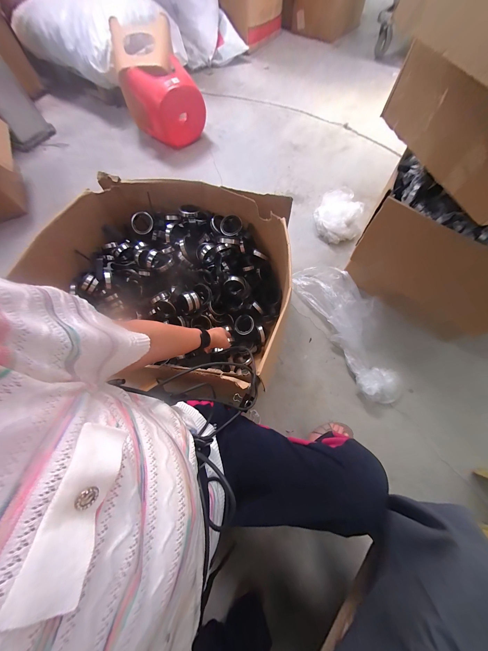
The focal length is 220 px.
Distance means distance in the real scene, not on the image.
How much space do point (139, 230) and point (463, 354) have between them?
3.705ft

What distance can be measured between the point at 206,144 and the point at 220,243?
1108mm

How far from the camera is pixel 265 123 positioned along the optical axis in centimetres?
138.0

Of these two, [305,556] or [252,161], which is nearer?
[305,556]

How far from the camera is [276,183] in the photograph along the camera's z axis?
1.141m

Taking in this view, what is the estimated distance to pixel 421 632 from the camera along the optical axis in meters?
0.210

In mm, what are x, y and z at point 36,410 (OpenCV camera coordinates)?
(-127, 52, 133)

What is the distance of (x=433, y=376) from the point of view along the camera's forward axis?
71.2 cm

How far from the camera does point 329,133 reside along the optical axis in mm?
1356

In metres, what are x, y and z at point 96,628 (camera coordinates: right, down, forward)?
(-0.086, 0.177, 0.128)

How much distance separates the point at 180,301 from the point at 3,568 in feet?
2.073

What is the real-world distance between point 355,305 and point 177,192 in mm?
706

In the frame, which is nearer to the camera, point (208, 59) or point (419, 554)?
point (419, 554)

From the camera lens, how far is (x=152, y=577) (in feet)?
0.512

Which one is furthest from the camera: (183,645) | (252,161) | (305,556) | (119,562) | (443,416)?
(252,161)

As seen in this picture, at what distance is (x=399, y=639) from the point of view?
221 millimetres

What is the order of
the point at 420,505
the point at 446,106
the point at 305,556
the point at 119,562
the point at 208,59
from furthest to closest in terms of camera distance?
the point at 208,59
the point at 305,556
the point at 446,106
the point at 420,505
the point at 119,562

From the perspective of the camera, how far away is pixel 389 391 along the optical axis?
0.717 m

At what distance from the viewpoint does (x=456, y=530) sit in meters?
0.252

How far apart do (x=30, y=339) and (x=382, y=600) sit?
1.507 ft

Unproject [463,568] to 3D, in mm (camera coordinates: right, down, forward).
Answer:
(224, 249, 223)

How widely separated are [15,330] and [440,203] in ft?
2.744
